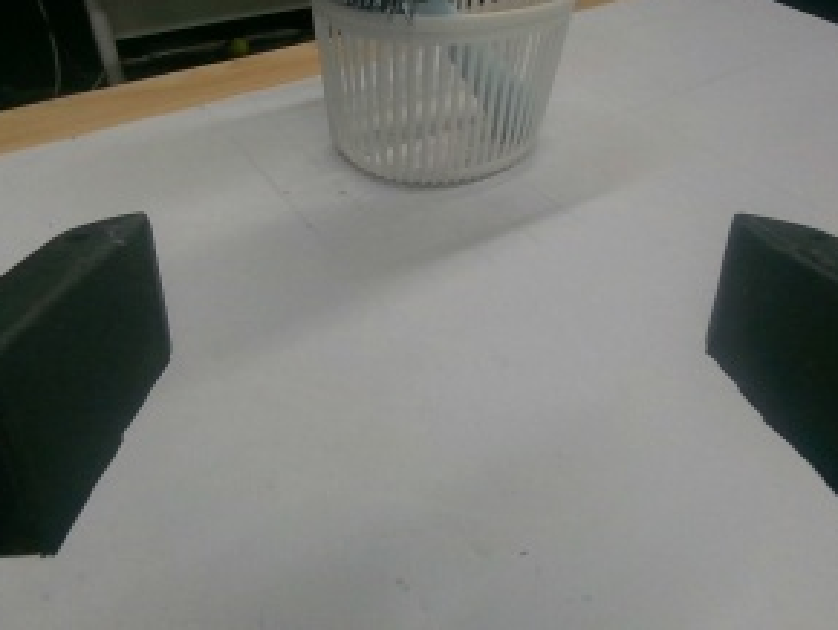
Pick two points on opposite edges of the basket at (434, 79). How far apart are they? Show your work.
Physical span ≈ 12.1 cm
Edge pixels: (324, 78), (559, 47)
Span in pixels = √((559 − 324)² + (78 − 47)²) = 237 px
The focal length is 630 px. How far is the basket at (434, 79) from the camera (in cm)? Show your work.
Distance = focal length × physical span / span in pixels = 630 × 12.1 / 237 = 32.2 cm
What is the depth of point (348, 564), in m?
0.19
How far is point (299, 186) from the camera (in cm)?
34.0
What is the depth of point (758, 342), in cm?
8.6
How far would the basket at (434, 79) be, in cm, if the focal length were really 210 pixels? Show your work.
Distance = focal length × physical span / span in pixels = 210 × 12.1 / 237 = 10.7 cm
